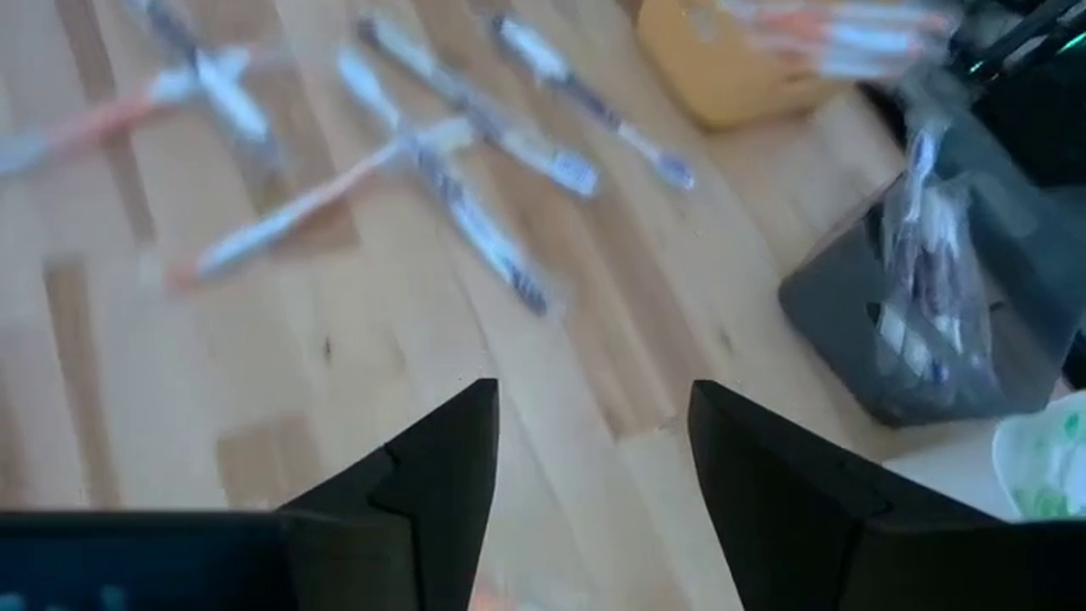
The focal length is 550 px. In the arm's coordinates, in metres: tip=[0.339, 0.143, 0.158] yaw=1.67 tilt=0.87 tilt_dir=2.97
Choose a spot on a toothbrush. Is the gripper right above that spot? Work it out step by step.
Toothbrush: at (521, 41)
Where the gripper would land: (458, 506)
Offset right in the picture ≈ 0.020 m
Offset up in the picture ≈ 0.306 m
Picture right, in the arm's axes = (cos(yaw), sin(yaw)) = (cos(1.67), sin(1.67)) = (-0.099, 0.995)
Picture up, in the arm's axes = (-sin(yaw), cos(yaw)) = (-0.995, -0.099)
Move = offset right × picture right + offset up × picture up = 0.020 × (-0.099, 0.995) + 0.306 × (-0.995, -0.099) = (-0.306, -0.010) m
Target = tip + move = (0.339, 0.143) + (-0.306, -0.010) = (0.033, 0.133) m
Length of the move = √((-0.306)² + (-0.010)²) = 0.306 m
Lined up (within 0.02 m)? 0.306 ≥ 0.02, so no
